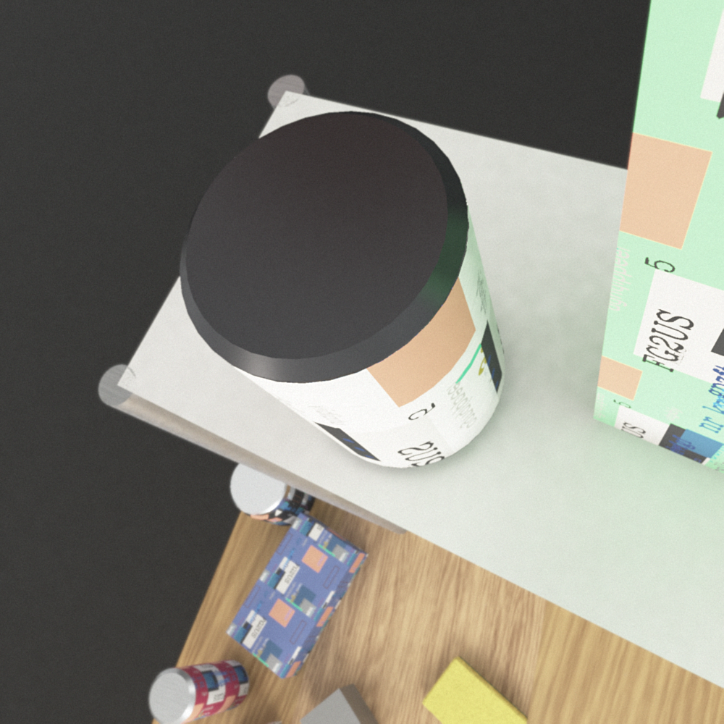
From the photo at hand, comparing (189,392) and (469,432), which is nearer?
(469,432)

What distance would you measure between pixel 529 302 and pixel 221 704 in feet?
2.13

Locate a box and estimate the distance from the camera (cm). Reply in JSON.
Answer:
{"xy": [296, 595], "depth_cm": 76.2}

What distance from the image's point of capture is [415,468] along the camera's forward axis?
0.25 metres

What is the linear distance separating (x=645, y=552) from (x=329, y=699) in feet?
1.92

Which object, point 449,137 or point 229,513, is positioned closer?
point 449,137

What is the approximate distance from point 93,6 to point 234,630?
236.9 cm

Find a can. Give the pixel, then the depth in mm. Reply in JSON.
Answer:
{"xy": [198, 691], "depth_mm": 677}

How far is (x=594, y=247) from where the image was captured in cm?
25.5

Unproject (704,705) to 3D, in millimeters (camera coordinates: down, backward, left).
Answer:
(338, -661, -336)

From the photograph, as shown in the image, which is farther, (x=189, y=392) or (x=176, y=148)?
(x=176, y=148)

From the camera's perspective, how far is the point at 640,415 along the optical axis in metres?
0.21

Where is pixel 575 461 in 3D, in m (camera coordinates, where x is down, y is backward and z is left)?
(0.034, -0.231, -0.074)

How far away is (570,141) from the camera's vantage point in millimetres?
1661

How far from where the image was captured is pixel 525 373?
247mm

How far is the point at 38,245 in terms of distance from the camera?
80.70 inches

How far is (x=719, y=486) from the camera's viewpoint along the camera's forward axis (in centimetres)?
21.7

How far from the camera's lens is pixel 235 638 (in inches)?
30.09

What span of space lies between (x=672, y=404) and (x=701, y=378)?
2.7 cm
